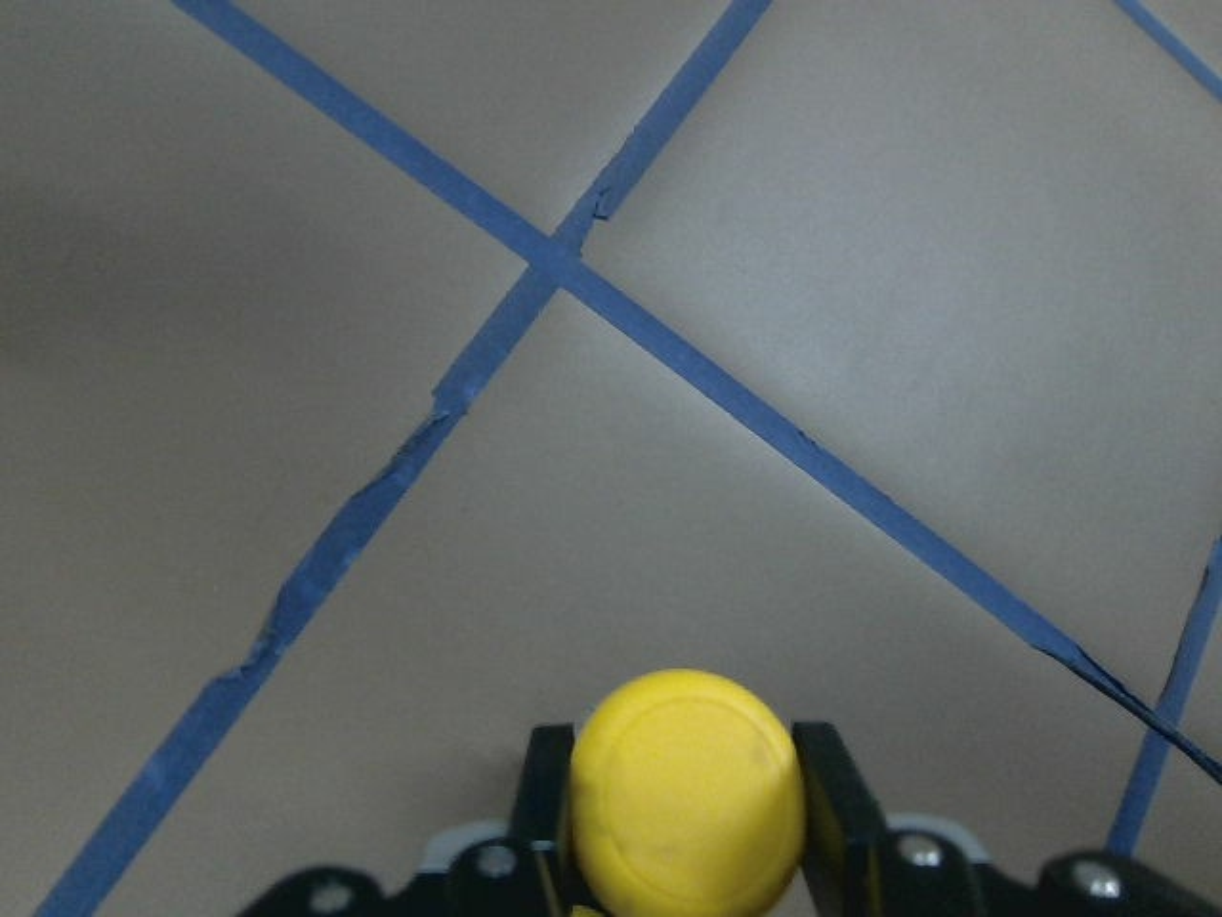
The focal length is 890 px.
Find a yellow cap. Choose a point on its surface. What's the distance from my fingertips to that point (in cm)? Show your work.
Where the fingertips would meet: at (680, 778), depth ≈ 16.0 cm
Yellow cap: at (690, 820), depth ≈ 13.7 cm
Forward = object depth − fingertip depth = 13.7 − 16.0 = -2.3 cm
Right of the fingertips ≈ 0.0 cm
Down from the fingertips ≈ -0.2 cm
Straight-line distance = √(forward² + right² + down²) = √((-2.3)² + 0.0² + (-0.2)²) = 2.3 cm
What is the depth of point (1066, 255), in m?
0.304
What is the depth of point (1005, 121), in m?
0.306
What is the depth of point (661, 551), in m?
0.239
